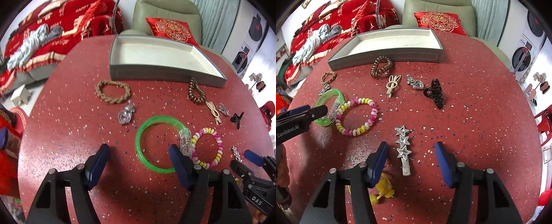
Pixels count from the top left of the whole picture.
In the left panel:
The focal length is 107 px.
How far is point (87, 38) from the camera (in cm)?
33.1
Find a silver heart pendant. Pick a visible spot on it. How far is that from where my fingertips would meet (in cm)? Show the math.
Where the fingertips would meet: at (139, 145), depth ≈ 13.1 cm
Silver heart pendant: at (125, 114), depth ≈ 14.5 cm
Ahead = object depth − fingertip depth = 14.5 − 13.1 = 1.4 cm
Right of the fingertips ≈ -1.9 cm
Down from the fingertips ≈ -3.9 cm
Total distance = √(ahead² + right² + down²) = √(1.4² + (-1.9)² + (-3.9)²) = 4.6 cm
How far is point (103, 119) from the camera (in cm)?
14.4
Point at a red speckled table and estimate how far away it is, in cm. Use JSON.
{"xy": [69, 138], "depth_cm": 12.4}
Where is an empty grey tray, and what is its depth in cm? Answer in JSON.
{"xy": [155, 72], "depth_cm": 17.9}
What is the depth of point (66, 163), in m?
0.106
